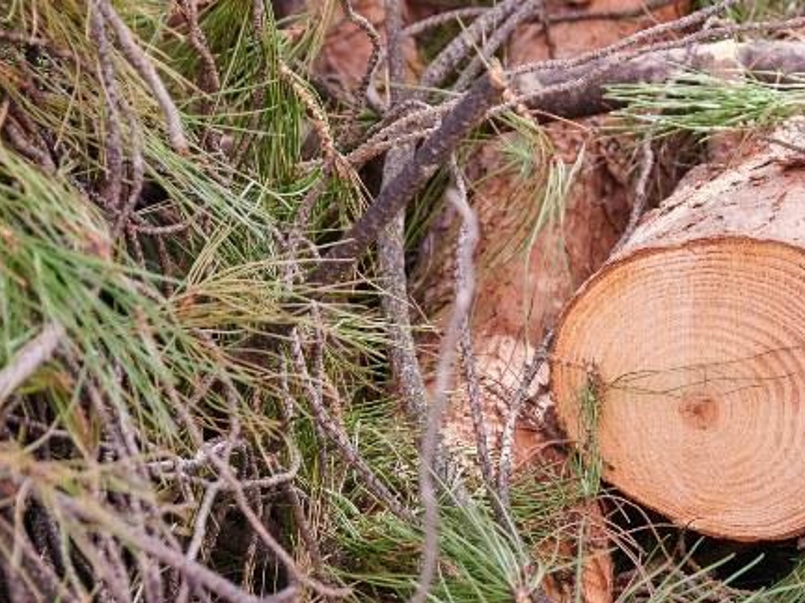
[INFO] lens-to-brown branch seen at x=410, y=177 distance (meters): 1.40
